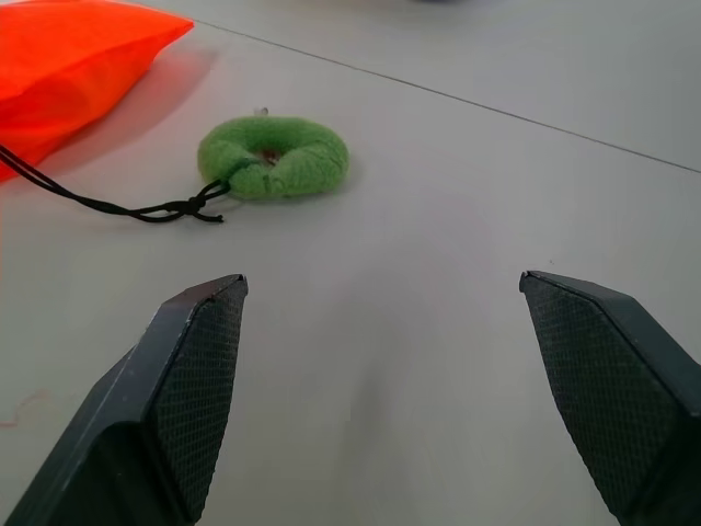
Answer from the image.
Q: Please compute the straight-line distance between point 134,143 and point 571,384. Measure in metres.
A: Around 0.257 m
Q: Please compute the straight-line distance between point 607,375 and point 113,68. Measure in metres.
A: Around 0.297 m
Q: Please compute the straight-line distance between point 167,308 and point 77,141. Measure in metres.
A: Around 0.228 m
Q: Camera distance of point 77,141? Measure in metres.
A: Around 0.249 m
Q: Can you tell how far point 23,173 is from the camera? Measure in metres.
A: Around 0.217 m
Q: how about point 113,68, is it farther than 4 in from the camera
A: Yes
